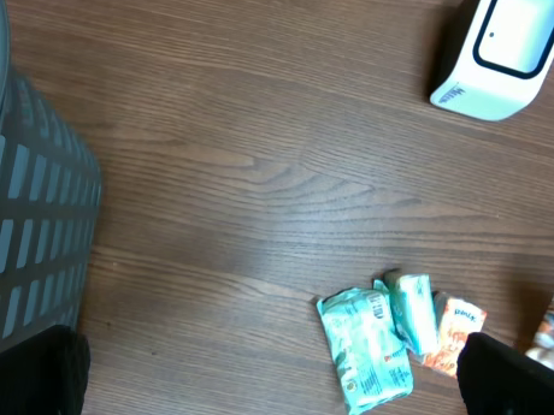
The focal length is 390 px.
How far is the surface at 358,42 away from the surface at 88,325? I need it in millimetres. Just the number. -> 407
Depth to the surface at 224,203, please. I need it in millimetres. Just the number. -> 403
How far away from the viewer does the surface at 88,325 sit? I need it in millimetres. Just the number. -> 381
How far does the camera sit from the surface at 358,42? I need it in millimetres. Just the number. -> 428
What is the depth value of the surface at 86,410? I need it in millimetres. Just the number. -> 377
